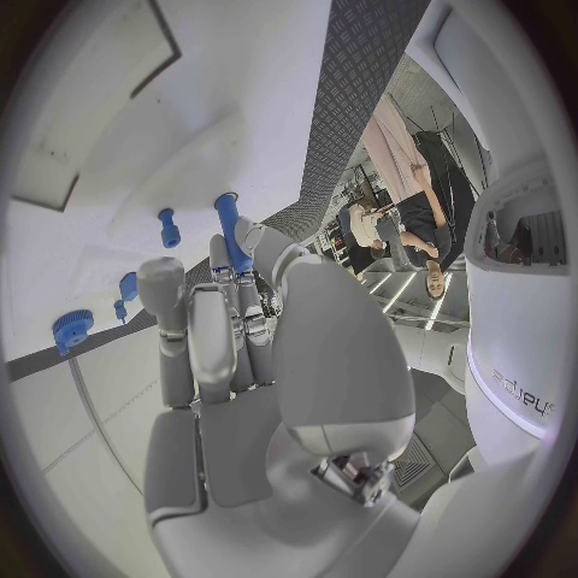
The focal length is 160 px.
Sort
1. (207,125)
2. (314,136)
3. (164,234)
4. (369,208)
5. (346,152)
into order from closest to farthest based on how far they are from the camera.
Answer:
(207,125) → (164,234) → (314,136) → (346,152) → (369,208)

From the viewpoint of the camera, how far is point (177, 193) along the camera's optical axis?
0.086m

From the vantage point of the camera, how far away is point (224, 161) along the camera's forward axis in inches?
3.55

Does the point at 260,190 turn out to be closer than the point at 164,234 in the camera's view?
No

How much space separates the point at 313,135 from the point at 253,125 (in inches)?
2.52

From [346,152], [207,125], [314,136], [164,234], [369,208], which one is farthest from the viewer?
[369,208]

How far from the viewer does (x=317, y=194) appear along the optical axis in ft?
0.818

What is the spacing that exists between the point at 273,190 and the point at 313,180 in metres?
0.067

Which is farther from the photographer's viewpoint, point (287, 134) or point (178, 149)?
point (287, 134)

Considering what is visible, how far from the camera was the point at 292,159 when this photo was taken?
129mm

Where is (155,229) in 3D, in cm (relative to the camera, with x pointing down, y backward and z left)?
(-3.6, -9.9, 9.9)

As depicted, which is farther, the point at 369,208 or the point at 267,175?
the point at 369,208

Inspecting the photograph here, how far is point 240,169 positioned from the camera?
0.105 metres

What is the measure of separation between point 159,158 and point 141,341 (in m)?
1.214

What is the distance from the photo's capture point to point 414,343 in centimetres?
33.3

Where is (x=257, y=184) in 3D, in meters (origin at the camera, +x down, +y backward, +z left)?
(-0.076, -0.136, 0.024)

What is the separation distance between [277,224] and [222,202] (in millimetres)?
171

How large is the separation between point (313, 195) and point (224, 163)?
0.613 ft

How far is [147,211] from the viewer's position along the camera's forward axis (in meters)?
0.079

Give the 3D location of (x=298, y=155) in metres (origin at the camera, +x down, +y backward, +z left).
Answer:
(-0.097, -0.129, -0.014)

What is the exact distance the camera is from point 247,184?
0.128 m

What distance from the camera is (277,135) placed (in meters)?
0.095

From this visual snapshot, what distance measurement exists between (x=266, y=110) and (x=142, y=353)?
124.7 cm
